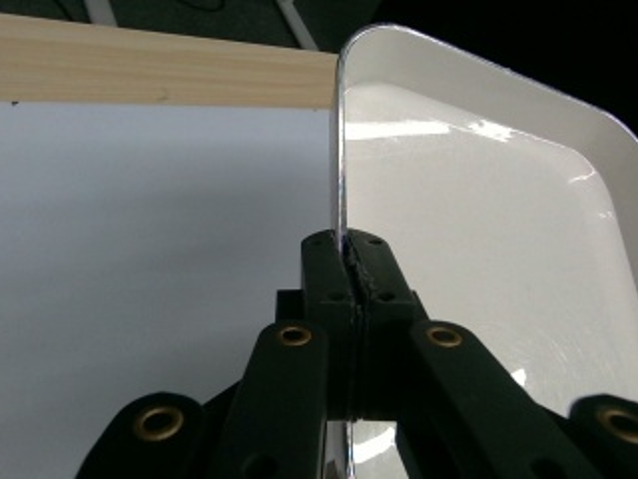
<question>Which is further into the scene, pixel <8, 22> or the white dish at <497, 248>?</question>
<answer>My answer is pixel <8, 22>.</answer>
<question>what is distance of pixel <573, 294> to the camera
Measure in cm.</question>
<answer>It's roughly 17.2 cm from the lens.</answer>
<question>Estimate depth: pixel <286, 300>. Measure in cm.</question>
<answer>Maybe 9.1 cm.</answer>
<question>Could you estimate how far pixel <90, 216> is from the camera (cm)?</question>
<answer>About 21.4 cm.</answer>
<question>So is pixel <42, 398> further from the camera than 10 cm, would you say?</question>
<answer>Yes</answer>
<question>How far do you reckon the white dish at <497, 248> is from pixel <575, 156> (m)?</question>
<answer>Approximately 0.072 m.</answer>
